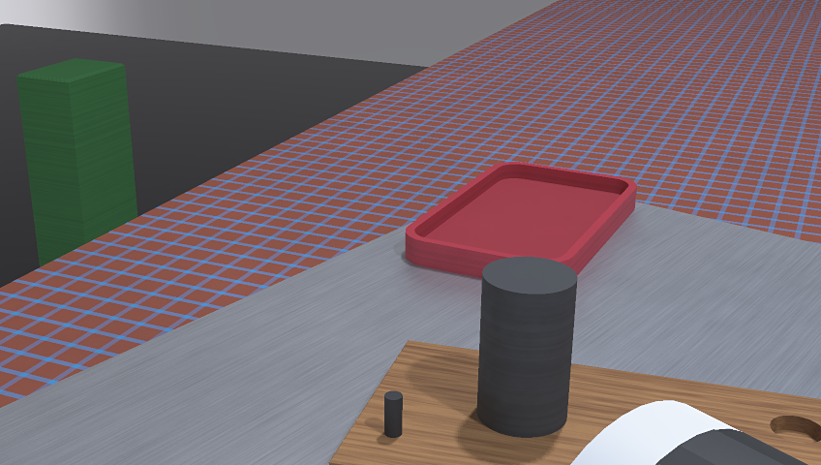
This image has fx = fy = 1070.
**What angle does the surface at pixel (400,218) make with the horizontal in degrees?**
around 0°

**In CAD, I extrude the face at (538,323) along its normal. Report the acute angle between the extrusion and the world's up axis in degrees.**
around 90°

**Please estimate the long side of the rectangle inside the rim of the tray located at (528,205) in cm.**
around 12 centimetres

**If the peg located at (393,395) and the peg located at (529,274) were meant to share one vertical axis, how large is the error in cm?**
around 4 centimetres

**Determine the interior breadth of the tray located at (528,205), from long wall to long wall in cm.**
around 7 centimetres

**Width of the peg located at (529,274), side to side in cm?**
around 3 centimetres

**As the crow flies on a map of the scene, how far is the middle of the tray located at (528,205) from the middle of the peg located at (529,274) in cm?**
around 20 centimetres

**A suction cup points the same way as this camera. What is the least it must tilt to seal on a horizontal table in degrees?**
around 69°

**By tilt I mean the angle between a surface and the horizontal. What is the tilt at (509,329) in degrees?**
around 90°

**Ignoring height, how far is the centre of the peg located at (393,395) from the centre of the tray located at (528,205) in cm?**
around 22 centimetres

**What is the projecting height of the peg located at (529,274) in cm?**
around 5 centimetres

